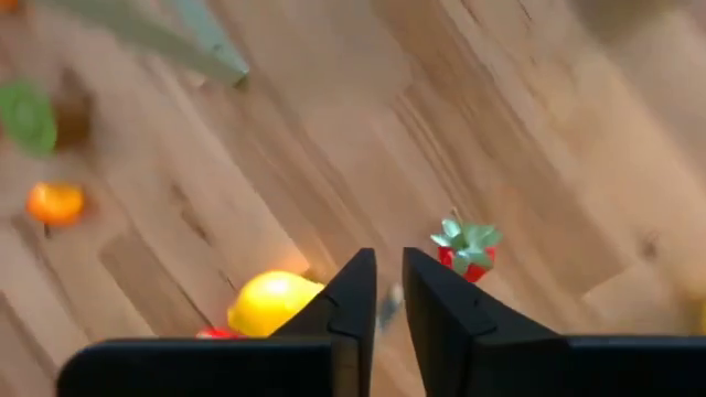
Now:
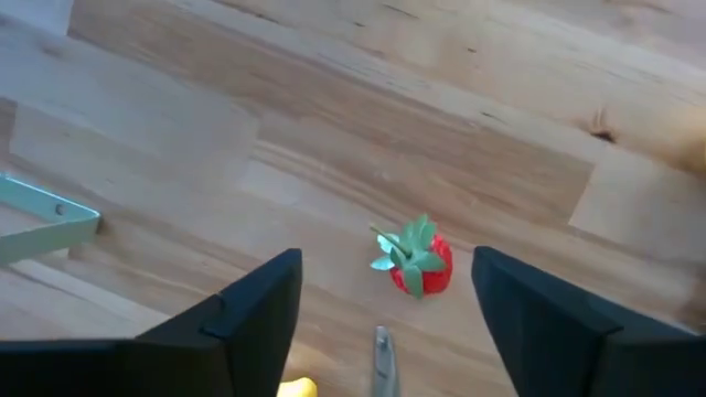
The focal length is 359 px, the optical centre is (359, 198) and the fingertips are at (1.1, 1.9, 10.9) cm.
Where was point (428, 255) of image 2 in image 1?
[481, 253]
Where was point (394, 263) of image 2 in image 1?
[451, 244]
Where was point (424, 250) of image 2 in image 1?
[479, 249]
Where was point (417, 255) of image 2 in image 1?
[473, 249]
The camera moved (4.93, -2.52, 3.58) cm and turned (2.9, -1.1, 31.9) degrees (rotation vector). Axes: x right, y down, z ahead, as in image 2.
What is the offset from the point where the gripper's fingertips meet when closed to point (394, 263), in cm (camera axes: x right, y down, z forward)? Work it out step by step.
Same point in image 1: (451, 244)
Lens distortion: small
Corrected for the turn = (451, 244) rotated by (-2.9, 1.1, -31.9) degrees = (474, 204)
Disparity in x = 474 - 394 = 80 px
Pixels from centre = 474 - 359 = 115 px
Depth = (focal length × move right - pixels from centre × move ahead) / disparity = (359 × 4.93 - 115 × 3.58) / 80 = (1769.87 - 411.7) / 80 = 1358.17 / 80 = 17.0 cm
Right of the camera = (x - centre x) × depth / focal length = (394 - 359) × 17.0 / 359 = 1.7 cm
Down from the camera = (y - centre y) × depth / focal length = (263 - 198) × 17.0 / 359 = 3.1 cm
Offset = (right, down, depth) - fingertips = (1.7, 3.1, 17.0) - (1.1, 1.9, 10.9) = (0.6, 1.2, 6.1) cm
Between the fingers? no
